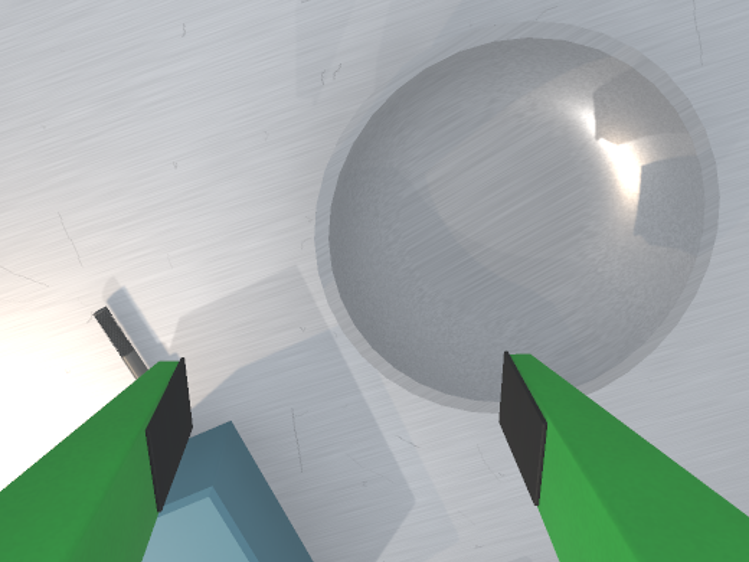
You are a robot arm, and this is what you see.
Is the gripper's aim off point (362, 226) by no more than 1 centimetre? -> no
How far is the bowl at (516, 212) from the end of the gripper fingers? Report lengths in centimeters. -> The distance separating the bowl at (516, 212) from the fingertips is 6.0 centimetres.
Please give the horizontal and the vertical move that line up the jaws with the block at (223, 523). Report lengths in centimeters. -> For the TCP to aim directly at the block at (223, 523), the required in-plane correction is 2.7 centimetres to the left and 3.9 centimetres down.
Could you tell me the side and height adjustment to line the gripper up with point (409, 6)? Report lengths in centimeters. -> Lining up the fingers on point (409, 6) means moving them 1.5 centimetres to the right and 7.2 centimetres up.
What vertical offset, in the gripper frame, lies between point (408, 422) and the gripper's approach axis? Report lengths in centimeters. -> The TCP, moving up or down in the tool frame to center on point (408, 422), needs to go 3.3 centimetres down.
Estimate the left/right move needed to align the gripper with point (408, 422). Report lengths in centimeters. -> The side-to-side move that centers the gripper on point (408, 422) is 1.8 centimetres to the right.
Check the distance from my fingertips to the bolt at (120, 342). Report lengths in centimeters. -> The gap from the gripper tips to the bolt at (120, 342) is around 6.5 centimetres.
